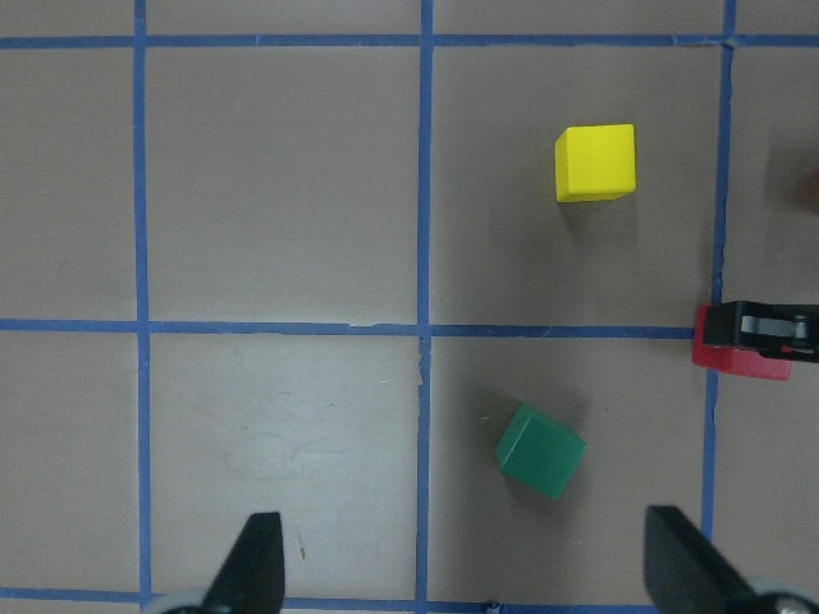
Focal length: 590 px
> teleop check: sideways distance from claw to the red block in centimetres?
right 22.4
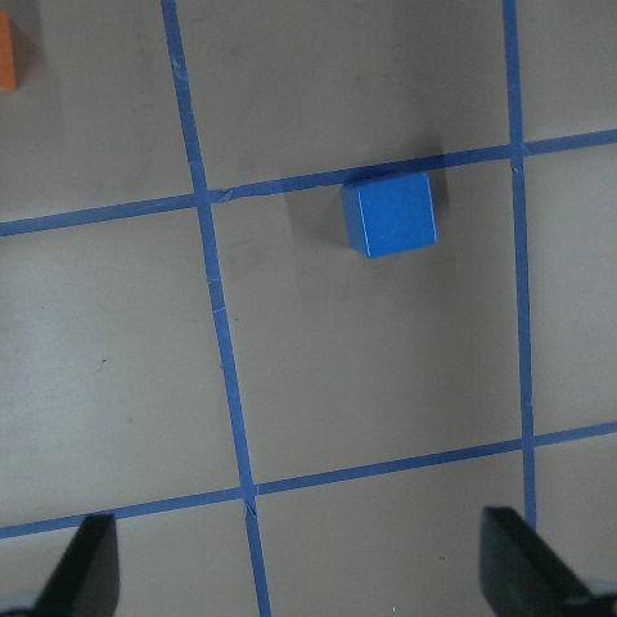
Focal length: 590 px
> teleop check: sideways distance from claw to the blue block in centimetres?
right 8.0
